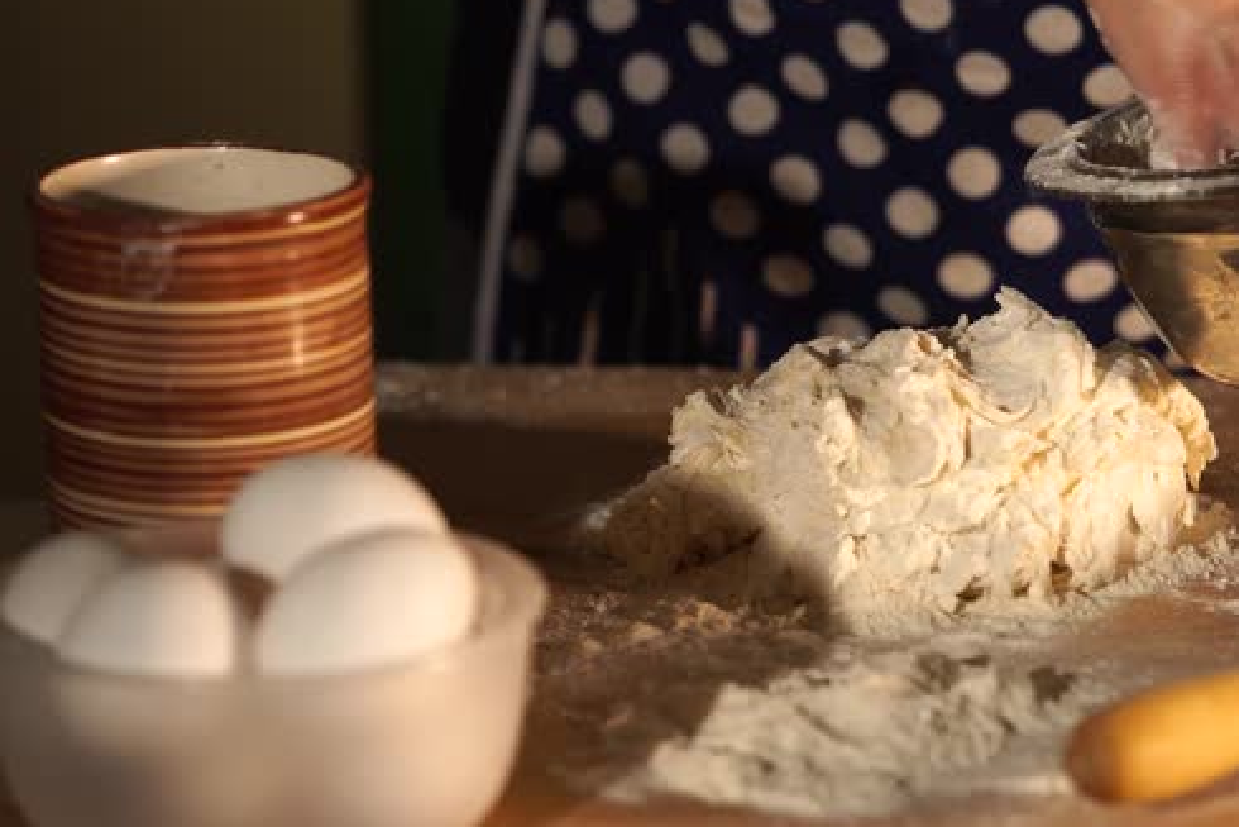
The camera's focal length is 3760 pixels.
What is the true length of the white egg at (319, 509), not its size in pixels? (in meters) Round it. 0.06 meters
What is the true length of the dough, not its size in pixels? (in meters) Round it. 0.20 meters
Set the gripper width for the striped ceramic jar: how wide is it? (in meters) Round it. 0.12 meters
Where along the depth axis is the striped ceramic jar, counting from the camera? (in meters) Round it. 1.13 meters
